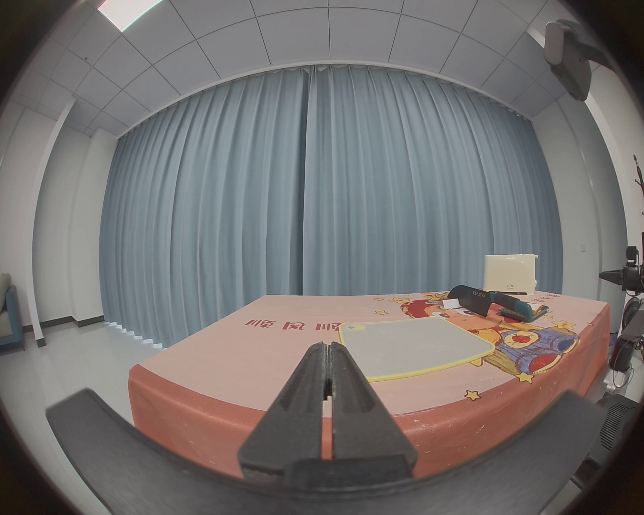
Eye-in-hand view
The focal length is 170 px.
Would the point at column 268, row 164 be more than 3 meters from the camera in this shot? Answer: No
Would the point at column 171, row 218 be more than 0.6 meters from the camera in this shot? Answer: Yes
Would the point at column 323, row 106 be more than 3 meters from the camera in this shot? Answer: No
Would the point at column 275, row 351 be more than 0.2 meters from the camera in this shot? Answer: Yes
